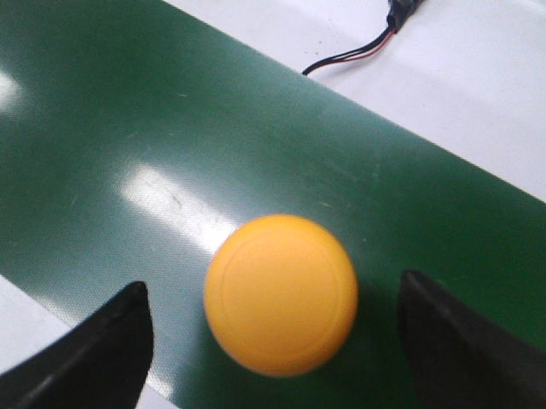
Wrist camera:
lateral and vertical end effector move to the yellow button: Right 0.0cm, up 0.8cm
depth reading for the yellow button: 11.2cm
